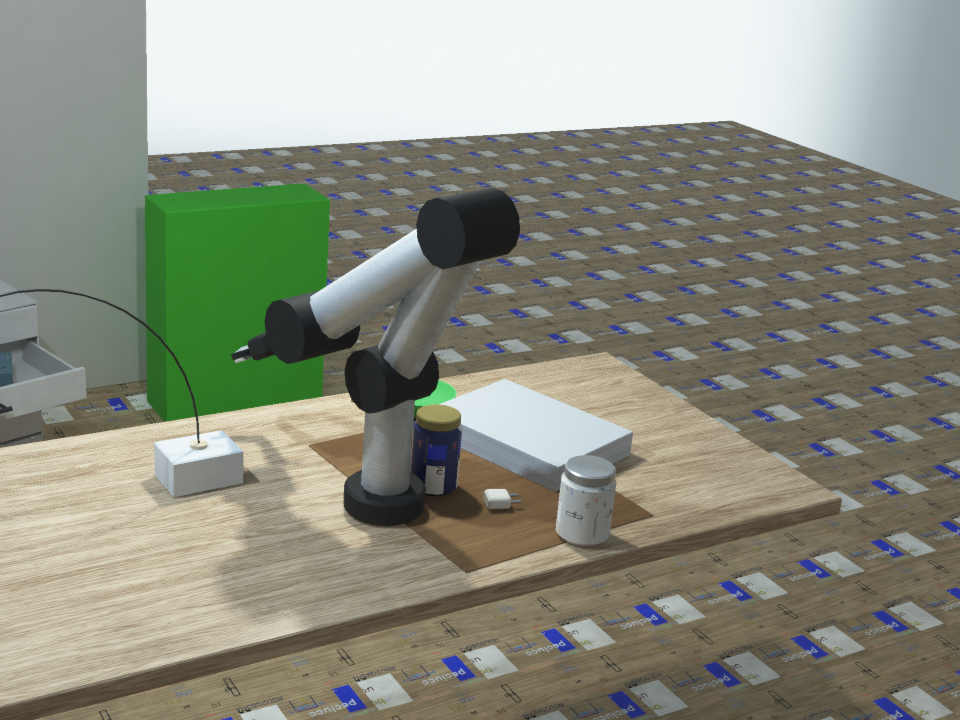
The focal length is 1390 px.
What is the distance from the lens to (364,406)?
179.8 centimetres

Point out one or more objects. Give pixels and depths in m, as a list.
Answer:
- jar (586, 500): 1.803 m
- box (534, 432): 2.054 m

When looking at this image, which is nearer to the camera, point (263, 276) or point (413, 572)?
point (413, 572)

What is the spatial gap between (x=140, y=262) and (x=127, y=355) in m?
0.278

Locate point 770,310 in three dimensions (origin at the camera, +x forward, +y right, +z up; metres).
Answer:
(5.029, 1.048, 0.178)

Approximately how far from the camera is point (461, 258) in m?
1.607

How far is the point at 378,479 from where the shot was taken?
6.038ft

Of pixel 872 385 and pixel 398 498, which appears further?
pixel 872 385

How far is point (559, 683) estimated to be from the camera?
110.98 inches

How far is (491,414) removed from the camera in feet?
6.893

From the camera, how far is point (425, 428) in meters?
1.894

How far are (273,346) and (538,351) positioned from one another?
8.931 ft

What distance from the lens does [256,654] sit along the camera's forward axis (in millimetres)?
1582

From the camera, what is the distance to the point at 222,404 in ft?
12.562

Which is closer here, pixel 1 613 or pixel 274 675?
pixel 1 613

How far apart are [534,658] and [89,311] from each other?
5.605ft

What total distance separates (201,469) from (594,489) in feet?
1.734

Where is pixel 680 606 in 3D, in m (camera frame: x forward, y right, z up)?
(3.126, 0.449, -0.552)
